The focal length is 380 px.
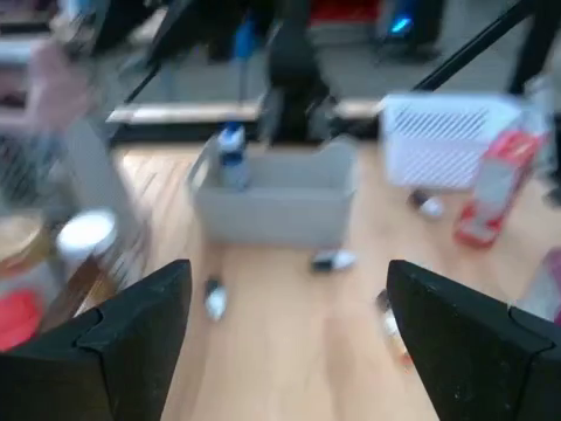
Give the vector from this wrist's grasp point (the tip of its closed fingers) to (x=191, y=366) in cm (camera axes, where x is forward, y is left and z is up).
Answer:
(22.4, 8.4, -12.0)

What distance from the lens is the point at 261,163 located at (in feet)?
1.666

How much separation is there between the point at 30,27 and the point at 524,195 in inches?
83.17

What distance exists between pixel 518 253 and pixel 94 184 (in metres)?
0.476

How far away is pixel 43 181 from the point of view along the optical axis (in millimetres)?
357

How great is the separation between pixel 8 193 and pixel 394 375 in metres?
0.421

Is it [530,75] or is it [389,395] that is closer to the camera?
[389,395]

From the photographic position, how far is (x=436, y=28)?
11.722 feet

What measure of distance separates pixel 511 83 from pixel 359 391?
1.822 feet

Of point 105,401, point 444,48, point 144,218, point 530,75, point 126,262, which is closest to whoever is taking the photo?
point 105,401

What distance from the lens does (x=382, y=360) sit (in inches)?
13.39

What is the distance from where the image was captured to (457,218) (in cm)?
49.9

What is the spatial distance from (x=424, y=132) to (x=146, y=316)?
0.637 m

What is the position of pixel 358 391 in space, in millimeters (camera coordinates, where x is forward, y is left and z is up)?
(317, -64, -151)

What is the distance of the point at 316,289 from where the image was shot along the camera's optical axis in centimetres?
40.6

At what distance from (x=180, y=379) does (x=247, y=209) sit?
184mm

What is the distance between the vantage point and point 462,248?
45.5cm

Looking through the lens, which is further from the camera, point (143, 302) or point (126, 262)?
point (126, 262)

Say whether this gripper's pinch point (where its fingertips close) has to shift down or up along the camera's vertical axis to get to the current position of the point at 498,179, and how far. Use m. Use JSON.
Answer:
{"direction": "up", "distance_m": 0.052}

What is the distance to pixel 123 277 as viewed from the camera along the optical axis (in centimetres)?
34.6

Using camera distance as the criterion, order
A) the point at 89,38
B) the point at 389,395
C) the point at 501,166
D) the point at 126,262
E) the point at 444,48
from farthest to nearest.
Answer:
the point at 444,48 > the point at 501,166 > the point at 126,262 > the point at 389,395 > the point at 89,38

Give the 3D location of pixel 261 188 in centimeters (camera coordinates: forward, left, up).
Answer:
(52.5, 2.8, 3.0)

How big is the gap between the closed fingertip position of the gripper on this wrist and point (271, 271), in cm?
32.1

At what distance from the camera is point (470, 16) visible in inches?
143.15

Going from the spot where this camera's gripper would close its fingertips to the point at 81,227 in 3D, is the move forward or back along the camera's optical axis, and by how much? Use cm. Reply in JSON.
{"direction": "forward", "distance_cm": 20.4}

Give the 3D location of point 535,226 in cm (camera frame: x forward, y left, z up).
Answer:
(48.6, -31.6, -2.0)

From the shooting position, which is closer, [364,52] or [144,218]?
[144,218]
